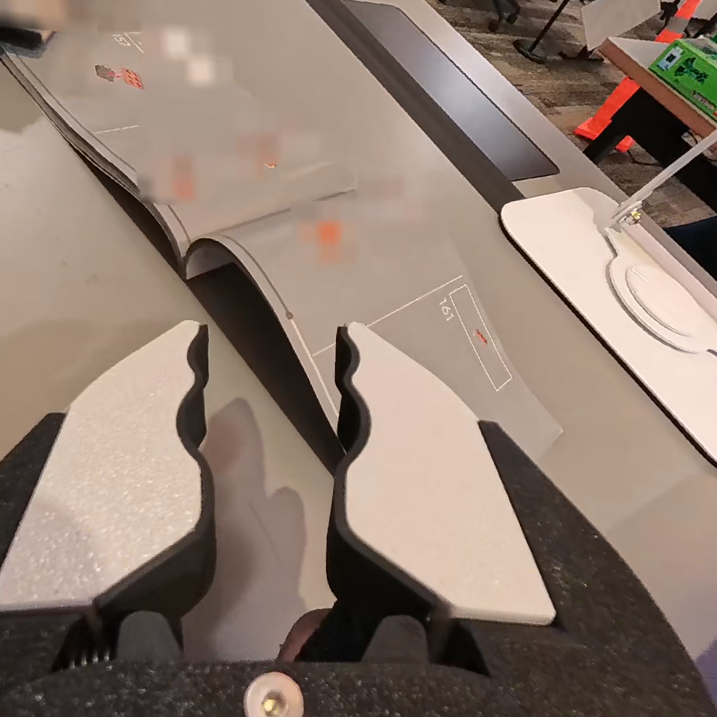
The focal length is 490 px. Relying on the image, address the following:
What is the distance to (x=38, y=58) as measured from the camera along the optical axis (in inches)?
9.85

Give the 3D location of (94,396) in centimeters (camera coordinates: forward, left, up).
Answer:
(9.0, 5.2, -0.8)

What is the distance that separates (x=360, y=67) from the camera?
0.418 m

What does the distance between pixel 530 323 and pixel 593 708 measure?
0.927ft

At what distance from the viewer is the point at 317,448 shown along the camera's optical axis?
0.676 feet

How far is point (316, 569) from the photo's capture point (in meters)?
0.179

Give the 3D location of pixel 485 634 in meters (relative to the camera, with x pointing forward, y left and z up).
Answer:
(0.064, -0.015, -0.034)

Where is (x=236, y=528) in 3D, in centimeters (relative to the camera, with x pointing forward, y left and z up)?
(17.2, 4.5, -6.1)

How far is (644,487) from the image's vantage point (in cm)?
28.8

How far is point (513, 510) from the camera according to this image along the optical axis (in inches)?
3.22

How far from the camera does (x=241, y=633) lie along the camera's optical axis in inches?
6.15

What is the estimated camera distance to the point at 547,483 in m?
0.088

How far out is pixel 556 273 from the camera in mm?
363
